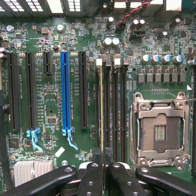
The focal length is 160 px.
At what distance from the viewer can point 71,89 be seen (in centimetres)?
19.4

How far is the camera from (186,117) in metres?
0.206

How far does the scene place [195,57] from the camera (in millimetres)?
204

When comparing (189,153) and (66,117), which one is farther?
(189,153)

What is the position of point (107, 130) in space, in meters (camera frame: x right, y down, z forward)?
(0.011, 0.041, 0.198)

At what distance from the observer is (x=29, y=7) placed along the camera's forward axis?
166 millimetres

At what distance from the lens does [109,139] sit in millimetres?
199

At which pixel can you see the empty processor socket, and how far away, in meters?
(160, 132), 0.203 meters

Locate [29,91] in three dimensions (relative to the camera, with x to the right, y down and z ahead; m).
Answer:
(-0.081, -0.008, 0.186)

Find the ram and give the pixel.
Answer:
(102, 106)

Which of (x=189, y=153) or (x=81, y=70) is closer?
(x=81, y=70)

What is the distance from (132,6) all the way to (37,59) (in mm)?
125

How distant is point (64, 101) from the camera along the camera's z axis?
0.186 meters

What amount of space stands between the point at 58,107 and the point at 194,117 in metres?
0.172

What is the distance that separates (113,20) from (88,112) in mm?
111

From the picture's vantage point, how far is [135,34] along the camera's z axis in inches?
7.29

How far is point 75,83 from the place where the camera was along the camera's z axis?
0.194m

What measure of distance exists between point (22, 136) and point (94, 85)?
0.109 m
